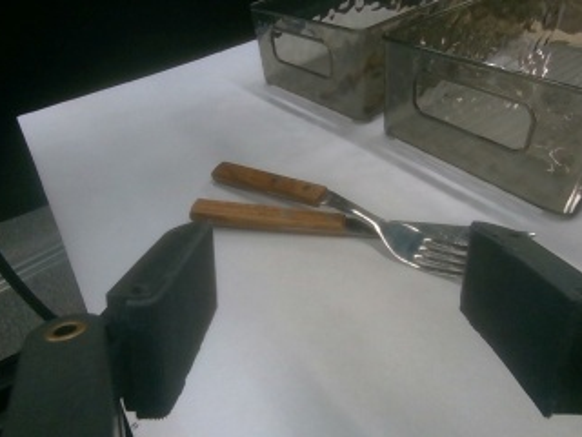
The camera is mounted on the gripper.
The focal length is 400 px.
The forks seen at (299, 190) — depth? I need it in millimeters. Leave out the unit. 246
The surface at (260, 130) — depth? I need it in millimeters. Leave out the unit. 349
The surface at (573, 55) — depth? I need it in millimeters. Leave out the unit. 378
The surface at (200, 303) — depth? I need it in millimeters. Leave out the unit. 92
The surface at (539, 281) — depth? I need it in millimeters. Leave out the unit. 72
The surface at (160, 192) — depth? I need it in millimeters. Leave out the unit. 299
